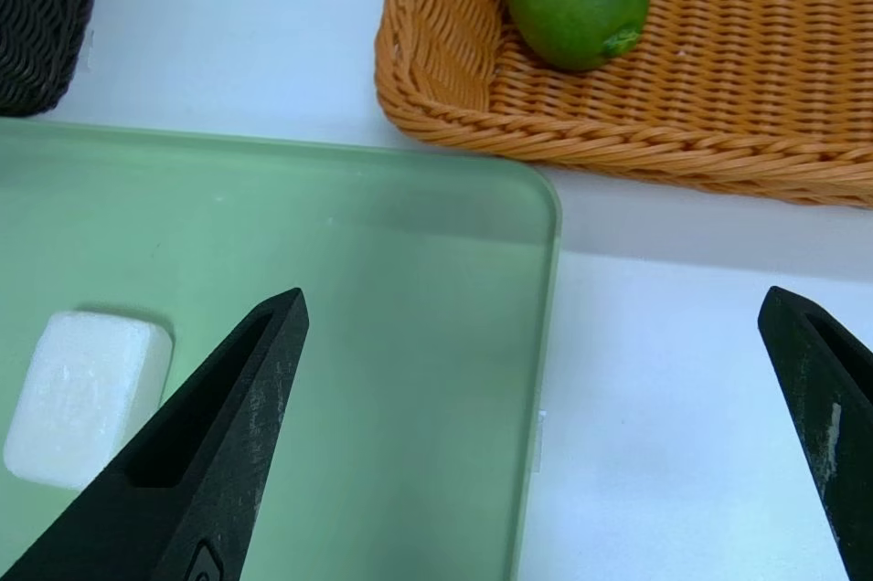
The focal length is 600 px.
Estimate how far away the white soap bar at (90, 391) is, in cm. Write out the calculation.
Real span ≈ 8.6 cm
Edge pixels: (61, 487), (115, 315)
Span in the image = √((115 - 61)² + (487 - 315)²) = 180 px
Depth = focal length × real span / span in the image = 600 × 8.6 / 180 = 28.7 cm
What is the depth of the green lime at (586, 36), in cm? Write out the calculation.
Real span ≈ 5.8 cm
Edge pixels: (521, 36), (639, 36)
Span in the image = 639 - 521 = 118 px
Depth = focal length × real span / span in the image = 600 × 5.8 / 118 = 29.5 cm
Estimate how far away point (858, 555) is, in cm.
8.4
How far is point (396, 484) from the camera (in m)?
0.292
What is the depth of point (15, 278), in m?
0.339
